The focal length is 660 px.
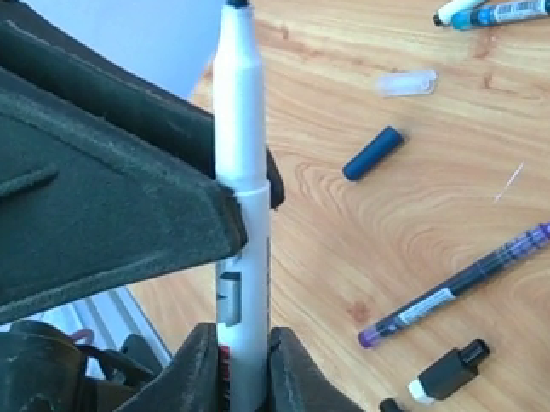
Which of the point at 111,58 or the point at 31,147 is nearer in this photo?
the point at 31,147

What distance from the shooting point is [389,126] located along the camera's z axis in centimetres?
39.2

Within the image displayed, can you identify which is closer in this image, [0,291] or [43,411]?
[0,291]

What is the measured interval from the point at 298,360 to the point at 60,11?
0.575 metres

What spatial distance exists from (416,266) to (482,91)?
0.330 ft

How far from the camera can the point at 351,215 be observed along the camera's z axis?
40.2cm

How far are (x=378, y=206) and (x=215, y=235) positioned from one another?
0.286 m

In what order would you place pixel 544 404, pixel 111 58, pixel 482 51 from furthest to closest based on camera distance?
pixel 111 58 > pixel 482 51 > pixel 544 404

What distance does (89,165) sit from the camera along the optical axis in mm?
115

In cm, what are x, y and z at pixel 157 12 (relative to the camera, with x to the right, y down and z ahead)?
(-11.5, -18.8, 65.6)

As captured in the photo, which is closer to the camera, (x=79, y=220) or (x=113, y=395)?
(x=79, y=220)

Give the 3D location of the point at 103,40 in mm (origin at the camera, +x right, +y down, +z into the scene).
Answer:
(-166, -159, 642)

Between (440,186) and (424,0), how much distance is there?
13.8cm

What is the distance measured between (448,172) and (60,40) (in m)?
0.262

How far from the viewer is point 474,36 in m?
0.383

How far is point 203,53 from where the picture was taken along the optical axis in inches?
27.01

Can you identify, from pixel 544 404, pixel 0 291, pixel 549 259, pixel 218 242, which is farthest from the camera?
pixel 549 259

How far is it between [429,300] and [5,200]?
0.239 meters

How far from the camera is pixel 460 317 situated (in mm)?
314

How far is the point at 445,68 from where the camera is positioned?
39.1 cm

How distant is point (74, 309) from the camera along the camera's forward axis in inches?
26.06

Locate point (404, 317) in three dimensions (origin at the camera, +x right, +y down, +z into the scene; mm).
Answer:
(64, 56, 330)

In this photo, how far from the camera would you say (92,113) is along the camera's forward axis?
0.416ft
